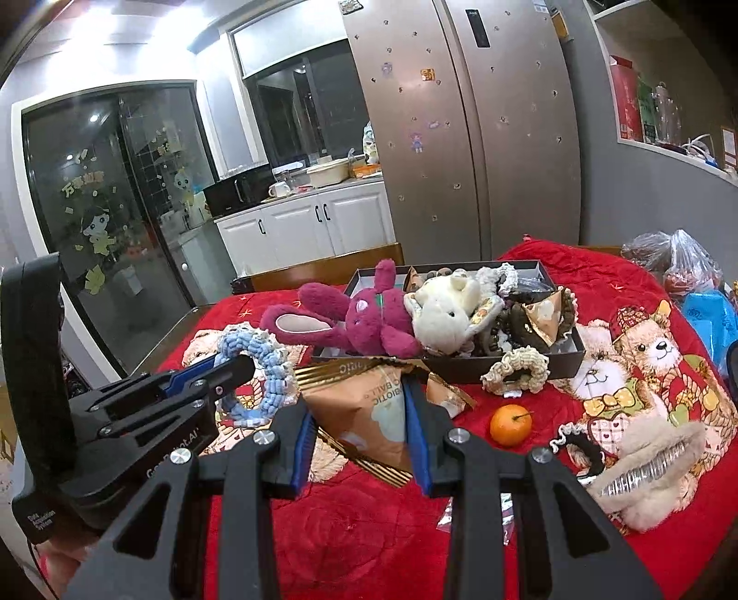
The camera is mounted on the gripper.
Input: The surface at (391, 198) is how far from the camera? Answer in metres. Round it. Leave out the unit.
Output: 1.2
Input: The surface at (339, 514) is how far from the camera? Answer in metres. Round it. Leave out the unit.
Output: 0.2
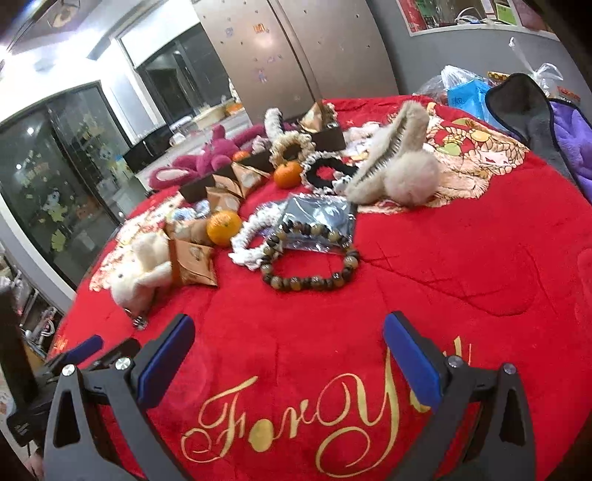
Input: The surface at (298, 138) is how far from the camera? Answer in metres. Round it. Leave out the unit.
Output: 0.3
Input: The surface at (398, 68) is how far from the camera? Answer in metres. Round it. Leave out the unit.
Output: 0.9
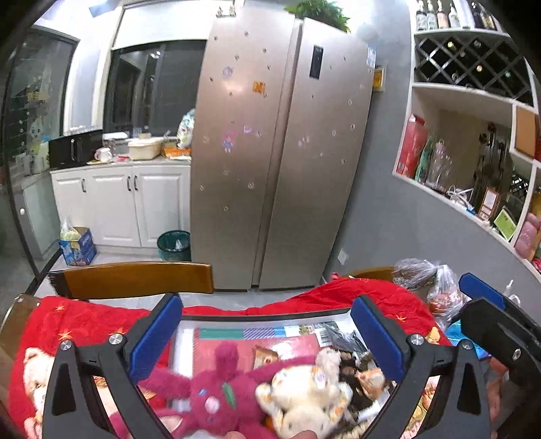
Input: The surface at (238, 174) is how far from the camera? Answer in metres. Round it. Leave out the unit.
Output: 1.0
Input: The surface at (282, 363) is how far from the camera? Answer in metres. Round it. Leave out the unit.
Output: 0.2
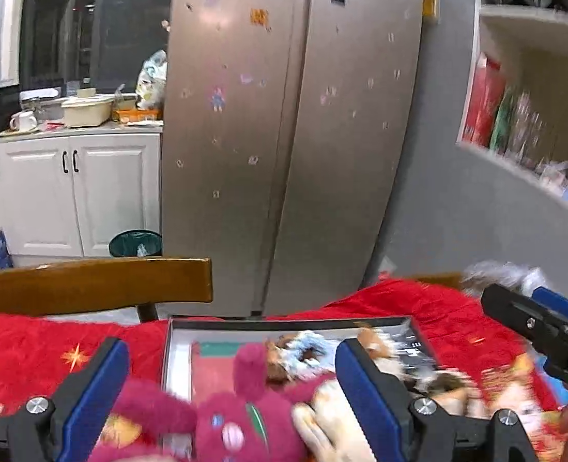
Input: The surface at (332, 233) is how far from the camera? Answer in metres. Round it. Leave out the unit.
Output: 1.3
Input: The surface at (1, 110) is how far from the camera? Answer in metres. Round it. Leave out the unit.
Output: 1.1
